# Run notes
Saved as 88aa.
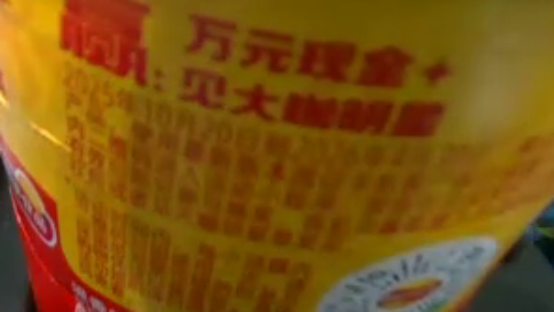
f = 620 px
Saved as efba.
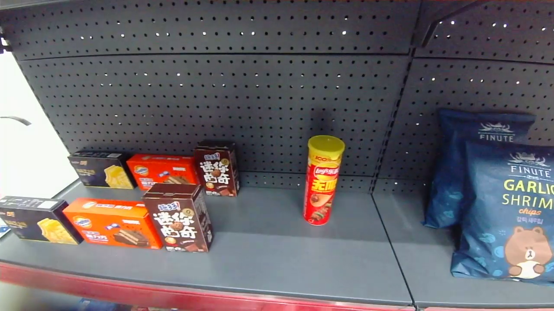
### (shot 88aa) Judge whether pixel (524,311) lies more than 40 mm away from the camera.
yes

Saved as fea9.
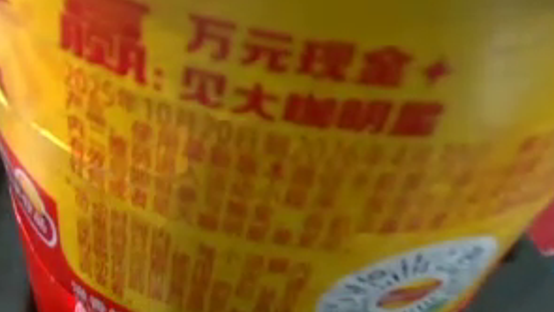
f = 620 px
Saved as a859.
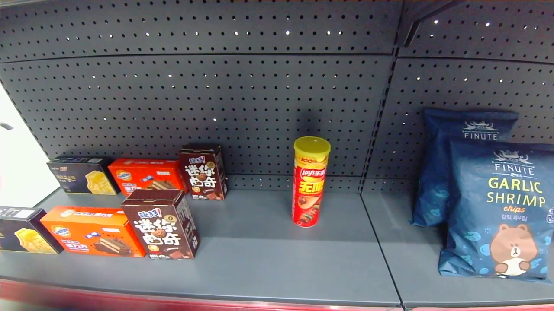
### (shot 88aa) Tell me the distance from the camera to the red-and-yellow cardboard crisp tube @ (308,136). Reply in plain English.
It's 54 mm away.

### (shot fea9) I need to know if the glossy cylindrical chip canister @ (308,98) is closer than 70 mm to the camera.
yes

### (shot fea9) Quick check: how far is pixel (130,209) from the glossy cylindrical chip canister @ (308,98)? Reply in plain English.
21 mm

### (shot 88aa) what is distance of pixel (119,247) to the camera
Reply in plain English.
About 67 mm from the camera.

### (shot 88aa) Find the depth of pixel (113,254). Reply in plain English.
Its depth is about 68 mm.

